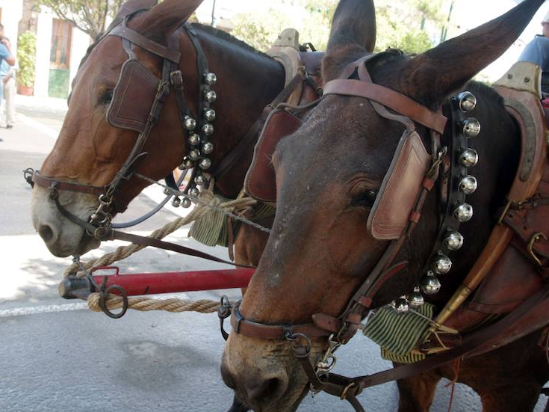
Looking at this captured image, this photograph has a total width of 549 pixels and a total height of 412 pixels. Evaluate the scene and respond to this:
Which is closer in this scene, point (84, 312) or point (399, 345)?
point (399, 345)

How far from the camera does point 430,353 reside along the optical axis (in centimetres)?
197

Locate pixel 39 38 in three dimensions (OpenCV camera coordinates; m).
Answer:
(-9.89, -7.03, 22.58)

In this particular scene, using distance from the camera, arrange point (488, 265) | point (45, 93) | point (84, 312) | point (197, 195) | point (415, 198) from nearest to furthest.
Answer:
point (415, 198)
point (488, 265)
point (197, 195)
point (84, 312)
point (45, 93)

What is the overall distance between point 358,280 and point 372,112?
46 centimetres

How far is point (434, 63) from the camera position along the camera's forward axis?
1543 millimetres

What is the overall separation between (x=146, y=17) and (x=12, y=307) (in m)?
3.04

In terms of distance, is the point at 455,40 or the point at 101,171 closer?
the point at 455,40

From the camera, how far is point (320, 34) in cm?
1773

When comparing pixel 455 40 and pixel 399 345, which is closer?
pixel 455 40

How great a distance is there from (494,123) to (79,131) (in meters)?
1.70

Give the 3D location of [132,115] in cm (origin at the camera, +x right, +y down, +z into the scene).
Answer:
(-62, -39, 235)

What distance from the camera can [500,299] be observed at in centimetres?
180

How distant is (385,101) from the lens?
4.95ft

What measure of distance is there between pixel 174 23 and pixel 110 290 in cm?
125

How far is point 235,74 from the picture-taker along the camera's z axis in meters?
2.76

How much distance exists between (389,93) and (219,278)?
1.37m

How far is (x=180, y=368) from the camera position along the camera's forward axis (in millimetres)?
3900

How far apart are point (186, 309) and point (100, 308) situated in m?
0.36

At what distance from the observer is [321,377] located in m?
1.64

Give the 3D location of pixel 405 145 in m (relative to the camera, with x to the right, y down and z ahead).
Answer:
(0.33, -0.15, 1.38)

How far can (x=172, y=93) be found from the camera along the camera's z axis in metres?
2.52

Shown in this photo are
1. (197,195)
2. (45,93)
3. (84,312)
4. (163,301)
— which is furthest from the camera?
(45,93)
